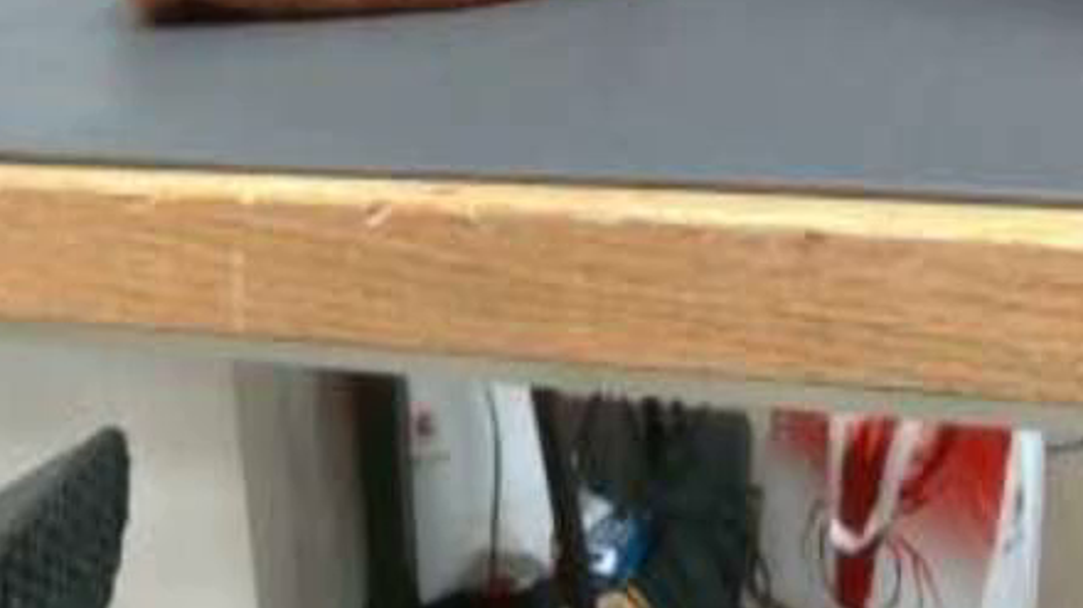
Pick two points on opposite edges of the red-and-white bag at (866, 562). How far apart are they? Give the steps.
Actual span ~ 31.1 cm
Edge pixels: (758, 553), (1038, 577)
Span in pixels = sqrt((1038 - 758)**2 + (577 - 553)**2) = 281 px
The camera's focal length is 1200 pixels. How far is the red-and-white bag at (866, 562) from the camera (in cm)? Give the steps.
Distance = focal length * actual span / span in pixels = 1200 * 31.1 / 281 = 132.8 cm
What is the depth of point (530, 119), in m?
0.240
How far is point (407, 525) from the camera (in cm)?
116.4
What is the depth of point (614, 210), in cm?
20.3
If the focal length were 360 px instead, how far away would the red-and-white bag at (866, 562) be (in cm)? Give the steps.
Distance = focal length * actual span / span in pixels = 360 * 31.1 / 281 = 39.8 cm
